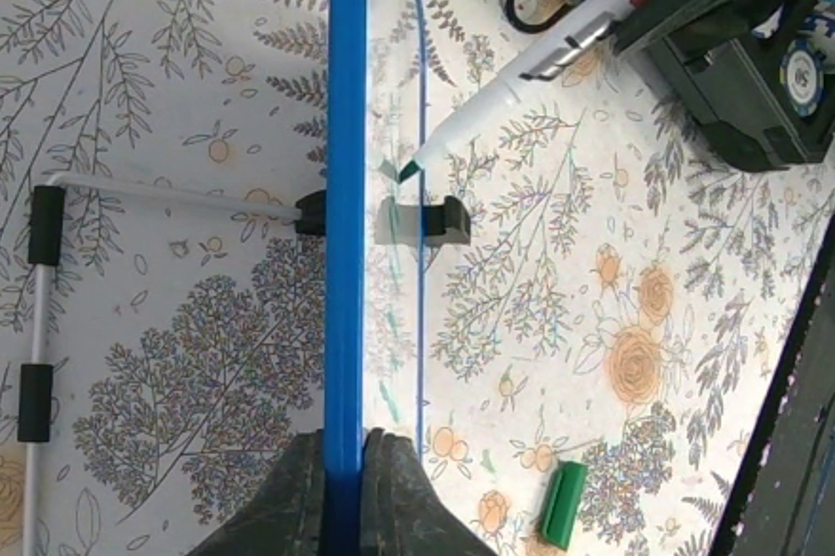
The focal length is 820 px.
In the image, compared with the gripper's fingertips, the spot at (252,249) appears higher.
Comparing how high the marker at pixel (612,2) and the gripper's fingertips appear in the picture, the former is higher.
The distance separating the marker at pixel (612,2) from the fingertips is 0.12 m.
